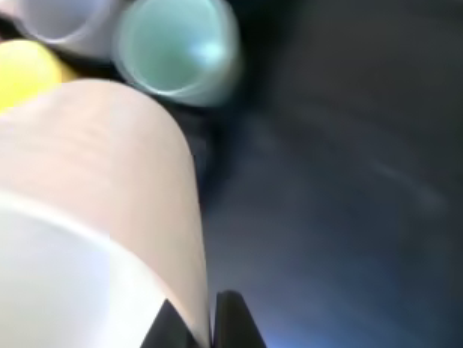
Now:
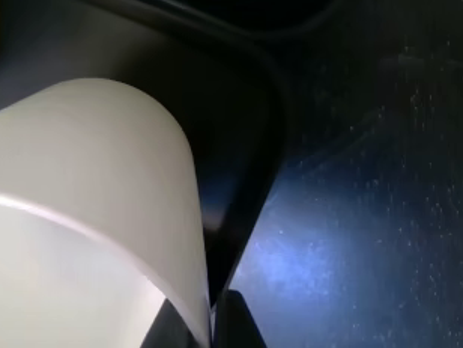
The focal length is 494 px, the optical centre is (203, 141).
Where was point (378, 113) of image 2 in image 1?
[265, 160]
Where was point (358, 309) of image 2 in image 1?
[253, 257]
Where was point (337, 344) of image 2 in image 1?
[243, 277]
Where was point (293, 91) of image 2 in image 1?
[229, 148]
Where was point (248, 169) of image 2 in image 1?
[207, 183]
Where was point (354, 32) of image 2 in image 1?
[256, 124]
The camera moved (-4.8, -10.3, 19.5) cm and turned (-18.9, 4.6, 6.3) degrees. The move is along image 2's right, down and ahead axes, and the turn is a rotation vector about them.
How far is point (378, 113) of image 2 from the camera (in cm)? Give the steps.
Same point in image 1: (265, 160)
Lens distortion: small
Corrected for the turn = (265, 160) rotated by (18.9, -4.6, -6.3) degrees = (219, -12)
Disparity in x = 219 − 378 = -159 px
Pixels from centre = 219 − 203 = 16 px
Depth = (focal length × move right − pixels from centre × move ahead) / disparity = (494 × (-4.8) − 16 × 19.5) / (-159) = (-2371.2 − 312) / (-159) = -2683.2 / (-159) = 16.9 cm
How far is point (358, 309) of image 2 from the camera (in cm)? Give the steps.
Same point in image 1: (253, 257)
Lens distortion: small
Corrected for the turn = (253, 257) rotated by (18.9, -4.6, -6.3) degrees = (215, 88)
Disparity in y = 88 − 309 = -221 px
Pixels from centre = 88 − 141 = -53 px
Depth = (focal length × move down − pixels from centre × move ahead) / disparity = (494 × (-10.3) − (-53) × 19.5) / (-221) = (-5088.2 − (-1033.5)) / (-221) = -4054.7 / (-221) = 18.3 cm
